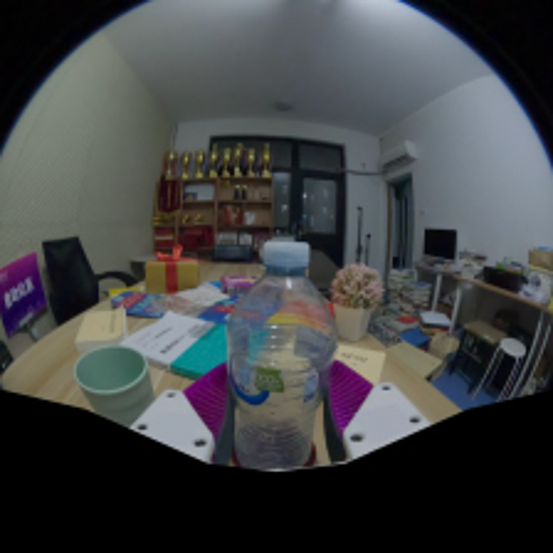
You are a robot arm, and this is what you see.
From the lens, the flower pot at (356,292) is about 0.43 m away.
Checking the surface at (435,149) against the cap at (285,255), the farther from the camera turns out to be the surface at (435,149).
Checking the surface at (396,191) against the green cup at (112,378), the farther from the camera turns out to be the surface at (396,191).
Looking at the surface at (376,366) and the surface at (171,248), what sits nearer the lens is the surface at (376,366).
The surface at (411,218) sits 3.06 m from the camera.
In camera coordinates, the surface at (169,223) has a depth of 2.98 m.
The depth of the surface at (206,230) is 3.10 m.
